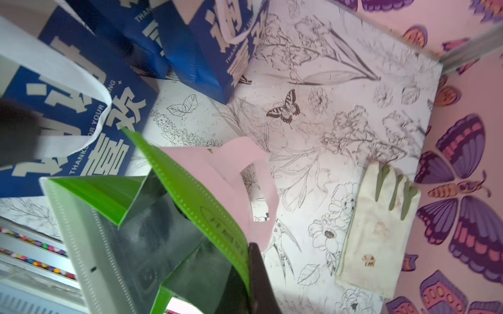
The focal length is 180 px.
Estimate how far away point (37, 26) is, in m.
0.17
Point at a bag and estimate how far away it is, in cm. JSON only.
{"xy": [210, 48], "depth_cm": 24.3}
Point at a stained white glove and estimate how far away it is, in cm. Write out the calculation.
Position in the image: (369, 268)
Edges: (351, 221), (408, 237)
Span in the image = sqrt((408 - 351)**2 + (237 - 221)**2) = 59 px
Actual span ~ 13.7 cm
Depth = focal length * actual span / span in the image = 180 * 13.7 / 59 = 41.8 cm
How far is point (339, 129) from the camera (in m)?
0.43
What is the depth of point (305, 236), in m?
0.39
